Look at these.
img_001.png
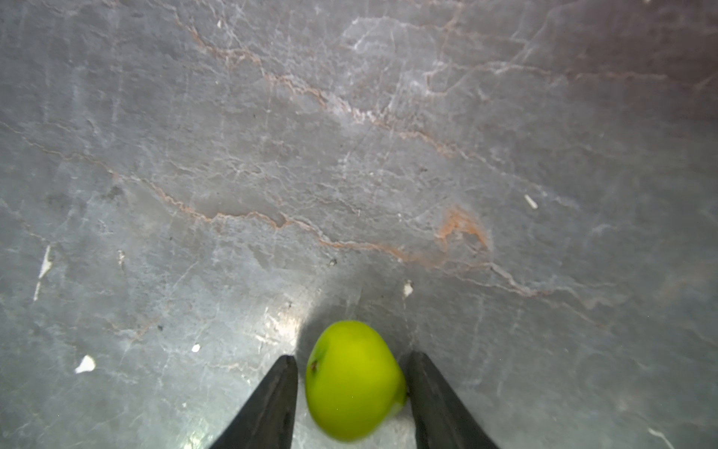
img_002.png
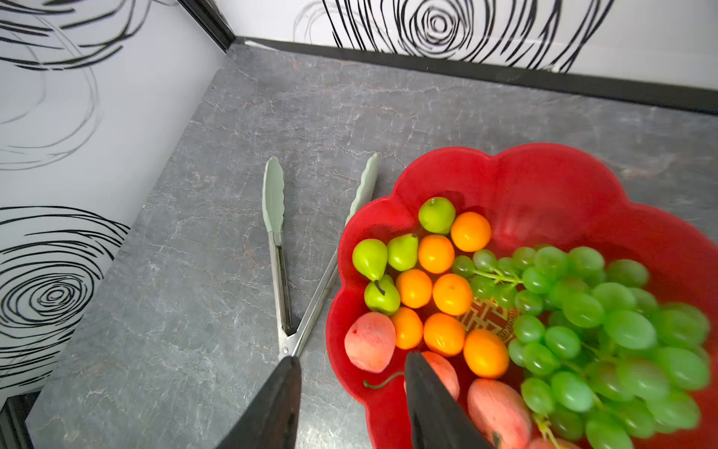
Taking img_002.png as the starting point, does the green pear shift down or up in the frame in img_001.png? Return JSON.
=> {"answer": "down"}
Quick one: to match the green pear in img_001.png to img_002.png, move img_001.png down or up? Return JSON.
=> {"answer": "up"}
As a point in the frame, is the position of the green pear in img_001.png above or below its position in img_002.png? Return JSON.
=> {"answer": "below"}
